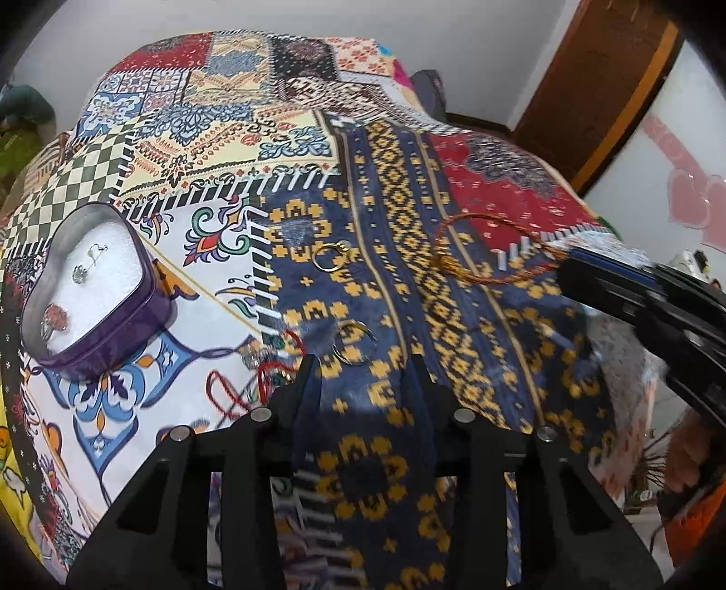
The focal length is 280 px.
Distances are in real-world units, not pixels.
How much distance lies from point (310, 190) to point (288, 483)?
0.17m

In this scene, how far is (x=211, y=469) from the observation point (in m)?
0.06

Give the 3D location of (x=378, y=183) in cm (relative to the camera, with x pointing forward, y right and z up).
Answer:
(19.1, 1.0, 7.9)

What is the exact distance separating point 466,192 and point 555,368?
15.8cm

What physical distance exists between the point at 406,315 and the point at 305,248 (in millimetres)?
73

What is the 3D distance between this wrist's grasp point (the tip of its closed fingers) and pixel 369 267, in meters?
0.06

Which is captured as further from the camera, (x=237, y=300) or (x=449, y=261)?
(x=449, y=261)

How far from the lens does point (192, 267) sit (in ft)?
0.45

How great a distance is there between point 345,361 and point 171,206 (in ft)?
0.49

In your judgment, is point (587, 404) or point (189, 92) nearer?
point (587, 404)

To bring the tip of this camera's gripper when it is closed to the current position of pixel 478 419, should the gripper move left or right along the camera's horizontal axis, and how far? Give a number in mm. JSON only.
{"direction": "right", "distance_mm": 34}

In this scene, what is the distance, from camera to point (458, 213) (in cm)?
20.7

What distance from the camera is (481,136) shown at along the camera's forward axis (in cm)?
24.8

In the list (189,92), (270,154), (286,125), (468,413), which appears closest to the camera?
(468,413)

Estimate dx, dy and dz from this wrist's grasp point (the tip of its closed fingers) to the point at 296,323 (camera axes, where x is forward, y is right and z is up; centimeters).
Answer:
(0.8, -3.4, 1.9)

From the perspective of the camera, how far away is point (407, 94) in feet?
1.77

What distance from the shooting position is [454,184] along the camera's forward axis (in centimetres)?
21.9

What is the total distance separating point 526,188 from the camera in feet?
0.65

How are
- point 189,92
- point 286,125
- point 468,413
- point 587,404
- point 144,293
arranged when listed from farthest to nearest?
point 189,92, point 286,125, point 587,404, point 144,293, point 468,413

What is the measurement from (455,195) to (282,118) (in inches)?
6.41

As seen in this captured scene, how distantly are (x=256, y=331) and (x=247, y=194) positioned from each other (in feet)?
0.30

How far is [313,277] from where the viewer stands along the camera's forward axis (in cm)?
15.9

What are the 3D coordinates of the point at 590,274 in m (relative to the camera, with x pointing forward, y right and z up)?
(0.088, 0.094, 0.008)

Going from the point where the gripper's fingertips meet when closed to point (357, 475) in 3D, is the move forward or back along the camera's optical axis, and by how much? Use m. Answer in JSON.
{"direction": "back", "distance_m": 0.027}

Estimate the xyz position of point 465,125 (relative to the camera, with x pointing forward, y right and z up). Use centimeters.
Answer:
(163.9, 72.0, 119.1)

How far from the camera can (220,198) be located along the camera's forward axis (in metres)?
0.16
